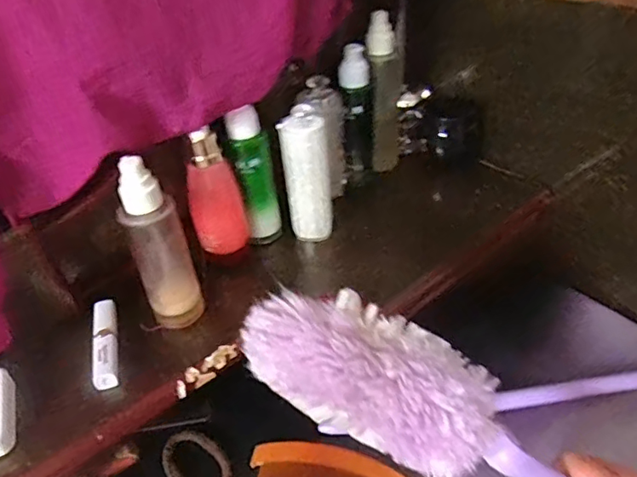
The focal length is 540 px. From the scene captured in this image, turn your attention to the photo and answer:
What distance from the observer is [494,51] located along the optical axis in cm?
57.2

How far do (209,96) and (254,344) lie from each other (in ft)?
0.682

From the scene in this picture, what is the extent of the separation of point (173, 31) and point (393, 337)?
0.825ft

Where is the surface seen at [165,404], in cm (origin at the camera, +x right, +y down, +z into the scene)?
(-12.2, 13.2, 43.0)

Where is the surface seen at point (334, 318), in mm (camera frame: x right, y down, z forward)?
(9, 45, 303)

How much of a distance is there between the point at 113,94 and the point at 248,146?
14.8 centimetres

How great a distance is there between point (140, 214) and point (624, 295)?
51.4 cm

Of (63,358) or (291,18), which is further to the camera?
(63,358)

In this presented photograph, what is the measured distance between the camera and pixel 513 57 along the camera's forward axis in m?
0.554

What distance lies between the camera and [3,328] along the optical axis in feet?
1.393

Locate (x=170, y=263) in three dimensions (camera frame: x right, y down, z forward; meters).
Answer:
(-0.124, 0.021, 0.454)

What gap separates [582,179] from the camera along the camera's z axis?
22.30 inches

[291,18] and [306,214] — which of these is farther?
[306,214]

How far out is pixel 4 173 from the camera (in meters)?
0.410

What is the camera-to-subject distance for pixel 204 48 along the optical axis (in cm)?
38.3

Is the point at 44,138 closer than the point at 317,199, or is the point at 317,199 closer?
the point at 44,138

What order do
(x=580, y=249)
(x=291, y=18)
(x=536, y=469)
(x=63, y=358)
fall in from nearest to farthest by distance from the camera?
1. (x=536, y=469)
2. (x=291, y=18)
3. (x=63, y=358)
4. (x=580, y=249)

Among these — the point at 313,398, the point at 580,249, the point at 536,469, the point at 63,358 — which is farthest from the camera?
the point at 580,249

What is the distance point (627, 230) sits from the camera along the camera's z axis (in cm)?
56.1

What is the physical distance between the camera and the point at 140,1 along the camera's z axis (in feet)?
1.150

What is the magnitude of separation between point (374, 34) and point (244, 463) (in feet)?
1.444

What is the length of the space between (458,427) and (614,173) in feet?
1.150

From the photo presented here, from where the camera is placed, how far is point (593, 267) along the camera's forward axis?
606mm
